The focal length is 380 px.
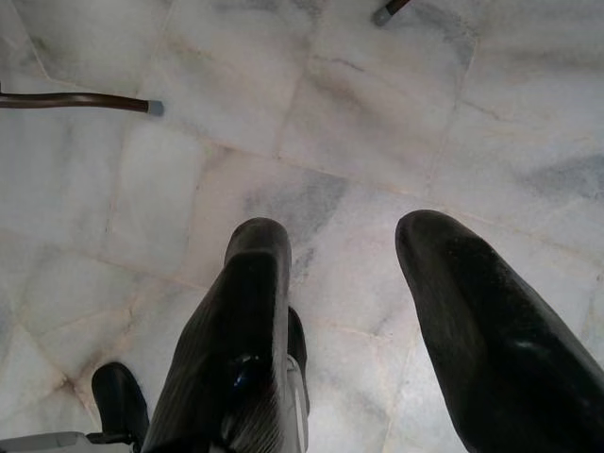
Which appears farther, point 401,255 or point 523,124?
point 523,124

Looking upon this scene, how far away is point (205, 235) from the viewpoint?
0.661 m

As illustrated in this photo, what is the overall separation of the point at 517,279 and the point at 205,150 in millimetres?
659

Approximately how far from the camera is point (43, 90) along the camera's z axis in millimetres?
697

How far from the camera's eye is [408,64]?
67.7cm

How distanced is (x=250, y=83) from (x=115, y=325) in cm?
48.5

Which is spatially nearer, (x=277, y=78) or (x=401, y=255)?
(x=401, y=255)

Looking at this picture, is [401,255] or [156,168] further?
[156,168]

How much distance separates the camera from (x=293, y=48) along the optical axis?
684 mm

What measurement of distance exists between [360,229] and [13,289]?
0.615m

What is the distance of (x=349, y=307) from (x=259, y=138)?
333mm

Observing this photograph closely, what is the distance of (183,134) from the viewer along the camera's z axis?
0.677 meters

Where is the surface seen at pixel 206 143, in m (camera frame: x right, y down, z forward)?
(-0.174, -0.142, 0.674)

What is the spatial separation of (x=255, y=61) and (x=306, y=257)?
364mm

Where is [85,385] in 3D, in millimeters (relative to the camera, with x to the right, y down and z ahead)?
(-374, 276, 645)

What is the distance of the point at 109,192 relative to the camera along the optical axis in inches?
26.48

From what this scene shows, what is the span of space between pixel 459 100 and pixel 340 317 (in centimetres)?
43.5

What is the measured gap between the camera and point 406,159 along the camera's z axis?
66.4 centimetres

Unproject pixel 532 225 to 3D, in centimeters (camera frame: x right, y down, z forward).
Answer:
(39.6, 0.2, 65.6)

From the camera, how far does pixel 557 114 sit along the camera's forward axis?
2.194 ft

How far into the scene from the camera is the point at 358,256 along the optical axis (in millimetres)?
651
